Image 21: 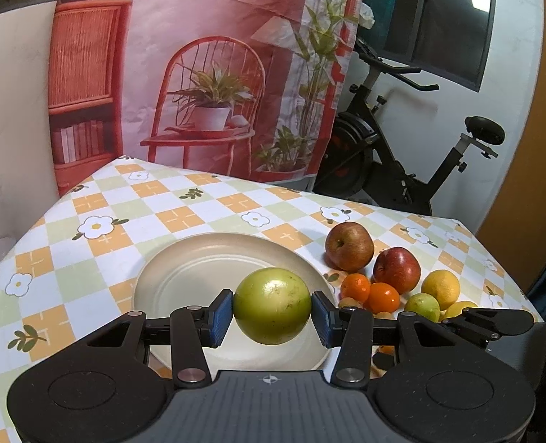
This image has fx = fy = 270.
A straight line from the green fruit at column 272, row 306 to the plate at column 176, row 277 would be one hundred sixty-seven millimetres long.
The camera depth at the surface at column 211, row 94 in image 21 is eight hundred three millimetres.
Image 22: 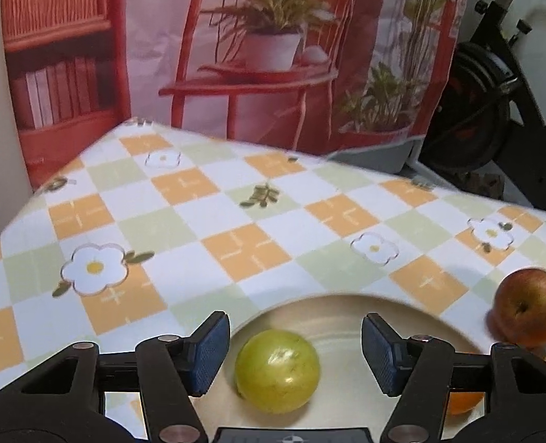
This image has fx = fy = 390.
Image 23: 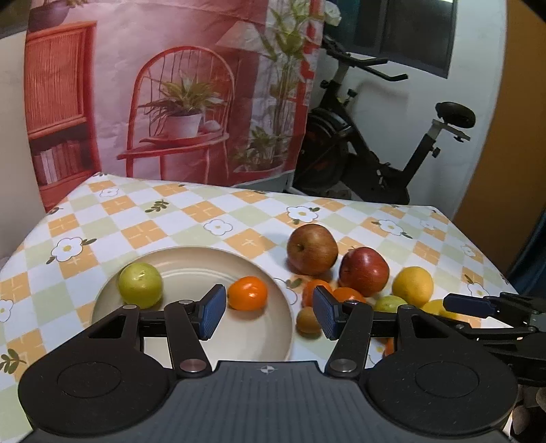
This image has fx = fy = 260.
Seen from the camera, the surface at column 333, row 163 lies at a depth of one thousand three hundred fifty-two millimetres.
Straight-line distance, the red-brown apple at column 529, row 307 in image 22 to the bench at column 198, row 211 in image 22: two hundred ninety-one millimetres.
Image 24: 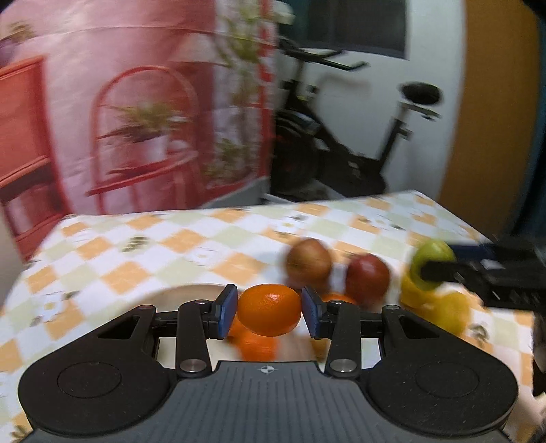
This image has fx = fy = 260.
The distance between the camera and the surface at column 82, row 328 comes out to two hundred nineteen millimetres.
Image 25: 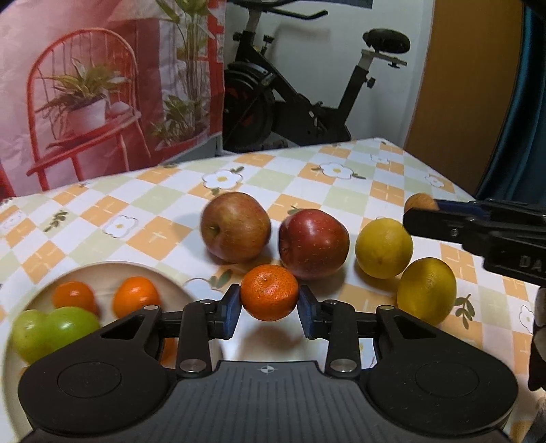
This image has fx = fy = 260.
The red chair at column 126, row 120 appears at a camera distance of seven hundred twenty millimetres.
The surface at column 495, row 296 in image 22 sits two hundred sixty-seven millimetres from the camera.
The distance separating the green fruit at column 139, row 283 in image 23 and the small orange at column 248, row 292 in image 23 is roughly one hundred six millimetres.
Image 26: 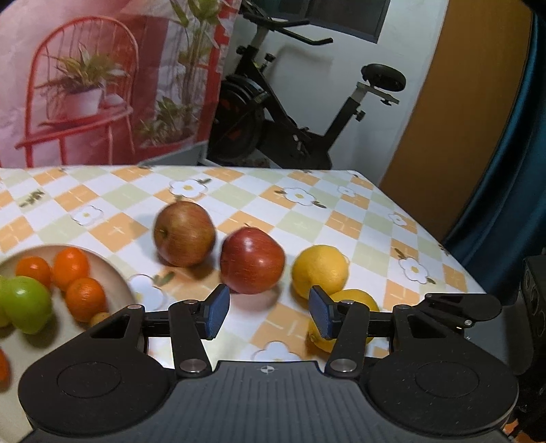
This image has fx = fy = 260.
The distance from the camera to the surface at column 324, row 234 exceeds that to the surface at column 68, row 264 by one hundred eighty-four millimetres.
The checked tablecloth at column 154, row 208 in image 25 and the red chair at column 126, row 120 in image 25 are six hundred forty-nine millimetres apart.
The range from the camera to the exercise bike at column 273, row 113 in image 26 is one thousand one hundred fifty-five millimetres.
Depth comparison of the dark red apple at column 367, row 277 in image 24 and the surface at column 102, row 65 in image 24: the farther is the surface at column 102, row 65 in image 24.
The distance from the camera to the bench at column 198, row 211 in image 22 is three hundred fifty-two millimetres.
